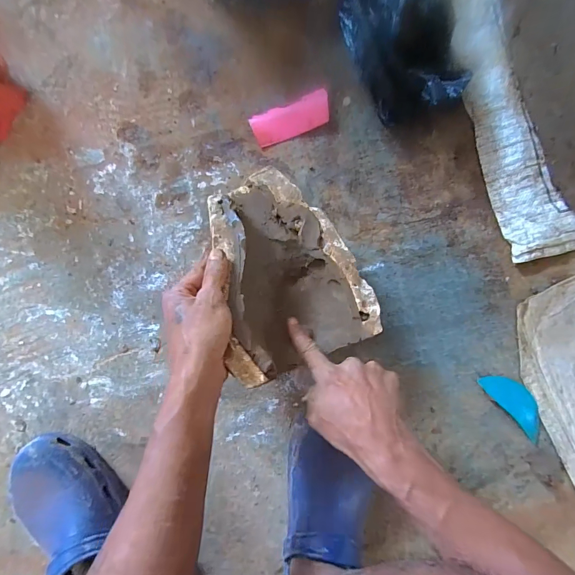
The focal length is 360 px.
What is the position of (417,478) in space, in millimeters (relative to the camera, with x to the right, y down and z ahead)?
(120, 177, 329)

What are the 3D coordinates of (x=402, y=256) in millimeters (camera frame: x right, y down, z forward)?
(160, -43, 493)

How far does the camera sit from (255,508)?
0.495 m

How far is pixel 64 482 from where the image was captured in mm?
436

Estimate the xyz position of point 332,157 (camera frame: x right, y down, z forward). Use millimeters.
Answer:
(62, -178, 487)

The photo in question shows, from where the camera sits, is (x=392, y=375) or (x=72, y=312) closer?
(x=392, y=375)

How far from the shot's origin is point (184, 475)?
293 mm

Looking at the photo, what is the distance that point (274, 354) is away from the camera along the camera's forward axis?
1.434 ft

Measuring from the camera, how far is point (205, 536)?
49.2 centimetres

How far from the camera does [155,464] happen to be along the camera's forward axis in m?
0.291

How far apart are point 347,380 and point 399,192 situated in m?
0.271

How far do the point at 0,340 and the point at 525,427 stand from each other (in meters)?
0.730

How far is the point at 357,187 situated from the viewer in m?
0.490

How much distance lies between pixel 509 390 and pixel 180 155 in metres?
0.553

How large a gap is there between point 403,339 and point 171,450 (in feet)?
1.099

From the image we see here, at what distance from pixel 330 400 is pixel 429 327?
7.97 inches

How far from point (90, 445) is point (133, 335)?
160 mm

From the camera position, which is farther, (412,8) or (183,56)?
(183,56)

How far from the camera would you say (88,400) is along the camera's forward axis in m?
0.486

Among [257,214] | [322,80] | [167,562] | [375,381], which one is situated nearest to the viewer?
[167,562]

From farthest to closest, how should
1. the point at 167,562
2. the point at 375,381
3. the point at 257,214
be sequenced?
the point at 257,214 > the point at 375,381 > the point at 167,562

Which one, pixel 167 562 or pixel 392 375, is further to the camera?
pixel 392 375

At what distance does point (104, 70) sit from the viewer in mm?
468
